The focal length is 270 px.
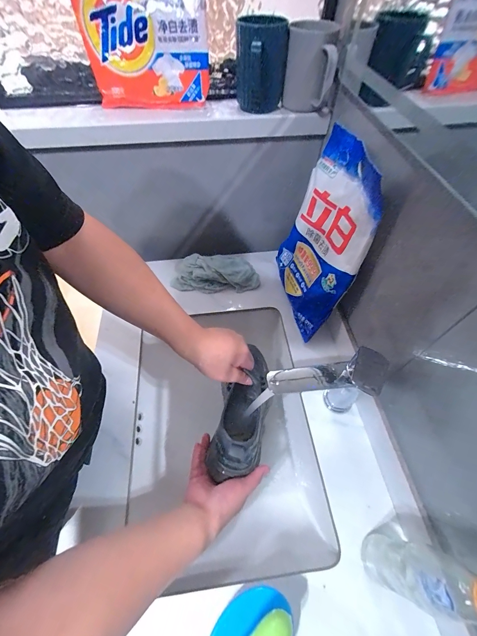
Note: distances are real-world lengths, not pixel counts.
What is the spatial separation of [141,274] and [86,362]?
161mm

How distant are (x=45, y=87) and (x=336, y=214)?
55.9cm

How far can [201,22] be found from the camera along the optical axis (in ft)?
1.28

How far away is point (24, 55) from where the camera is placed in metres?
0.44

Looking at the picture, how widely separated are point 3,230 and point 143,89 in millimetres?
397

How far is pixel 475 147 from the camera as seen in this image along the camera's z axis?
555 millimetres

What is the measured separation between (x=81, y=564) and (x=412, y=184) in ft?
1.62

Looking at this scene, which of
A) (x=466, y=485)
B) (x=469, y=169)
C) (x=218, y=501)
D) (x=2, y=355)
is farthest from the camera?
(x=469, y=169)

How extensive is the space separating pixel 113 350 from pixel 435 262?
548mm

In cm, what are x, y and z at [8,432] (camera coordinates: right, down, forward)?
(-18.1, 9.1, 21.4)

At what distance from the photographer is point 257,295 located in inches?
24.23

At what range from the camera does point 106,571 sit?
254mm

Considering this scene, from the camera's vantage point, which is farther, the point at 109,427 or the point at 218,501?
the point at 109,427

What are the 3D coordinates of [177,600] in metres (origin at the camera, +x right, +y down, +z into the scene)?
(-0.096, 0.444, 0.425)

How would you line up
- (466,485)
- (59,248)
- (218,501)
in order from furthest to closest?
(466,485) → (218,501) → (59,248)

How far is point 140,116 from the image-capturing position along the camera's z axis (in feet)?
1.59

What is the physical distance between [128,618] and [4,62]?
77.6cm

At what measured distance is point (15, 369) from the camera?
9.64 inches

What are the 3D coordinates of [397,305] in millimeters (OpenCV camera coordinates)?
(236, -19, 401)

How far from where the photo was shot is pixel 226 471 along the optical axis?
421mm

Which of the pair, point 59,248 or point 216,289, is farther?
point 216,289

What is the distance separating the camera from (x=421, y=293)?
0.36 meters

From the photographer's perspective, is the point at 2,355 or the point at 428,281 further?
the point at 428,281
